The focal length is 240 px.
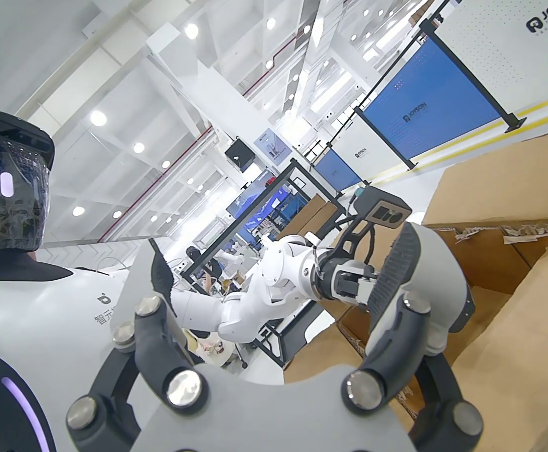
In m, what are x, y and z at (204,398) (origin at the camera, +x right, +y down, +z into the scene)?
(-0.018, 0.044, 0.063)

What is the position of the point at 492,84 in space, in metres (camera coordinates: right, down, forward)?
(1.763, -1.128, 1.759)

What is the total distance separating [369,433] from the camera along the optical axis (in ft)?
0.184

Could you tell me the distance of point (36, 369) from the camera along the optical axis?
265 millimetres

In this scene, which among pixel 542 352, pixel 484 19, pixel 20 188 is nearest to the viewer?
pixel 542 352

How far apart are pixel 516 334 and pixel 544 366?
0.108ft

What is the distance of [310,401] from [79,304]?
1.298 ft

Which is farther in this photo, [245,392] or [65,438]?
[65,438]

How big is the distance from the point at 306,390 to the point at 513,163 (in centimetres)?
41.7

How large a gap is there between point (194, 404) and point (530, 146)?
0.447 meters

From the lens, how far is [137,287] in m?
0.099

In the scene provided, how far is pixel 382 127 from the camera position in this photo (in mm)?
3021

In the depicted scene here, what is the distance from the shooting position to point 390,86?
246.6 centimetres

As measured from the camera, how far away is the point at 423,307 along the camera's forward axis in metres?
0.072

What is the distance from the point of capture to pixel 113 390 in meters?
0.076

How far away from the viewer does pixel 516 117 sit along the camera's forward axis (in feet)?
5.929

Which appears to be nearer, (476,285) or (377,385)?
(377,385)

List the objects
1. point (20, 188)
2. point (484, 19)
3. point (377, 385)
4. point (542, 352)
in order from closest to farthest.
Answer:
point (377, 385)
point (542, 352)
point (20, 188)
point (484, 19)

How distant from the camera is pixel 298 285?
0.350 m

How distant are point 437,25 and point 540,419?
256.0 cm

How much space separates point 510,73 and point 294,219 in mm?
2070

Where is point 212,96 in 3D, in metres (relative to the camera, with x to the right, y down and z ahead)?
(-1.139, -2.274, 4.357)
